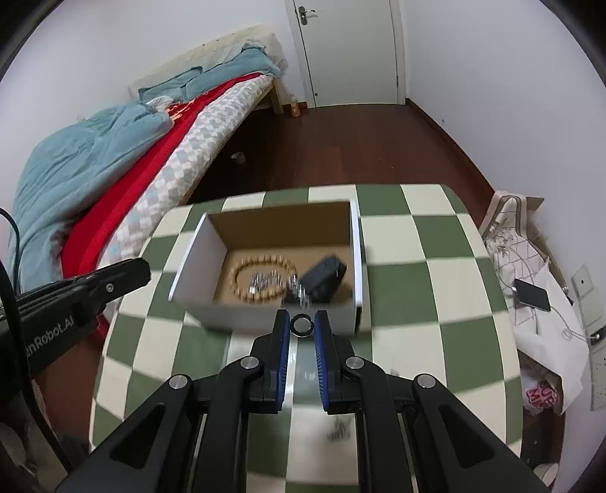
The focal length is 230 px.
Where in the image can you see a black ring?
(301, 325)

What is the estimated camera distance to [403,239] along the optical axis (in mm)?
287

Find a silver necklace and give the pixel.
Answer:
[302,294]

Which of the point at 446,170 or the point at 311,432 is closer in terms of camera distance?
the point at 311,432

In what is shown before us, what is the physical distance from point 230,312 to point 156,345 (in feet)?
0.498

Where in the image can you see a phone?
(532,292)

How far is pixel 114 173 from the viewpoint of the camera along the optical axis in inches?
19.66

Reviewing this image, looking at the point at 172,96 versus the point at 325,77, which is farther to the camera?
the point at 325,77

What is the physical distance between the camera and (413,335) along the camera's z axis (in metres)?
0.213

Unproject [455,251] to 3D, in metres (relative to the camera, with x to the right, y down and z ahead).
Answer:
(0.203, -0.008, 0.259)

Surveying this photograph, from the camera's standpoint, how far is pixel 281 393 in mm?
66

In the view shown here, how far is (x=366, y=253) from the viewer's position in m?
0.285

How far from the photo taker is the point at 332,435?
0.169 m

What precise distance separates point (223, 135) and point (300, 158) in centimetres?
63.6

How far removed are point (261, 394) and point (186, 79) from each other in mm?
2372

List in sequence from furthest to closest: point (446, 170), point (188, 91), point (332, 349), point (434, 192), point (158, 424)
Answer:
point (188, 91) → point (446, 170) → point (434, 192) → point (332, 349) → point (158, 424)

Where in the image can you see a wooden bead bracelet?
(242, 270)

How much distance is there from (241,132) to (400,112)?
142.1 centimetres

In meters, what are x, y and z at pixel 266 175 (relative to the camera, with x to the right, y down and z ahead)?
(-0.201, -0.468, 1.262)

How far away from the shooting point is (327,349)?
0.277ft

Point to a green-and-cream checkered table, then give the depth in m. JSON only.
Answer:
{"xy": [436, 273], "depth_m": 0.249}

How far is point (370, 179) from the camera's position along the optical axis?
1088 mm
